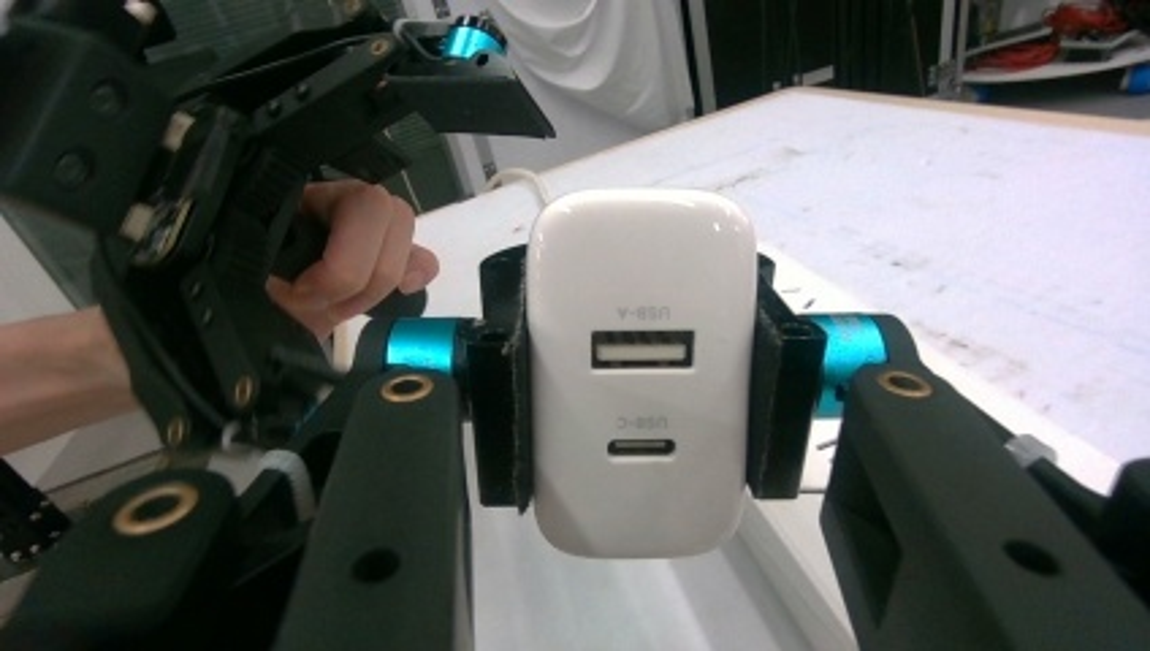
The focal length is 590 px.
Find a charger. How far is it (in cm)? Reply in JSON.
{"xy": [641, 253], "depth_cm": 8.8}
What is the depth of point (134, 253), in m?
0.15
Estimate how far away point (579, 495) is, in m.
0.10
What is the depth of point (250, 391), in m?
0.13
